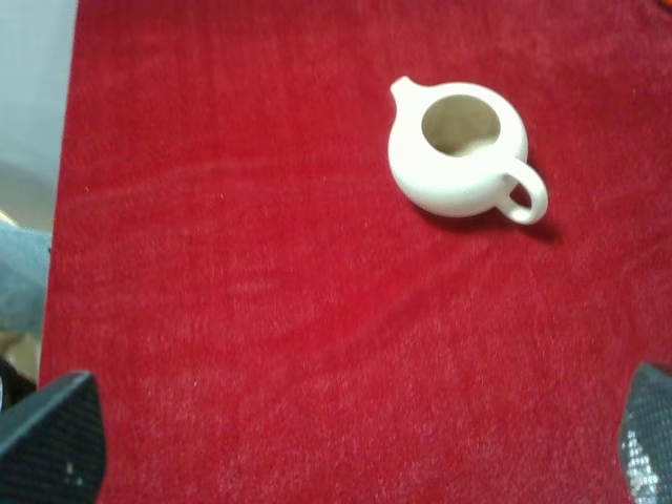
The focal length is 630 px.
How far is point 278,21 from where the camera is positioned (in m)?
0.516

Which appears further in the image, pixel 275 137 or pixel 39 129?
pixel 39 129

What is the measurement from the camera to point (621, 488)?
35.6 centimetres

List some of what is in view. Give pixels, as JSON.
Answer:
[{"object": "pitcher", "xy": [457, 153]}]

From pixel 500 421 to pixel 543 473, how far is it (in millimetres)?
35

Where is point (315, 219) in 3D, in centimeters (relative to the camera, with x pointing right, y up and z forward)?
(-1.8, 2.5, 43.7)

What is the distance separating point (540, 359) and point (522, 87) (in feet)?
0.674

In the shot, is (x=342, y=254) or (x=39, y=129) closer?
(x=342, y=254)

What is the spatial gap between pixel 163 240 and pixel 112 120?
0.375 ft

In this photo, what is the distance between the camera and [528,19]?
50.1 centimetres

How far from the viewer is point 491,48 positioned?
19.29 inches

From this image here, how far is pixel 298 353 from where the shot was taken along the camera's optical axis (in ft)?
1.308

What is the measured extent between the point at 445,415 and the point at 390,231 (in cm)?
12.5

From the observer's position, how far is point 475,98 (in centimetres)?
39.9

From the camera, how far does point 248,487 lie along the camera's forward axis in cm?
36.9

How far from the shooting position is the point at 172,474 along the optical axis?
1.229ft

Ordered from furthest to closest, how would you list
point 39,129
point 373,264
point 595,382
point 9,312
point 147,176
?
point 39,129
point 9,312
point 147,176
point 373,264
point 595,382

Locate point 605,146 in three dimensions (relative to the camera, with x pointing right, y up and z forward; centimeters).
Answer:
(18.3, 7.6, 44.6)
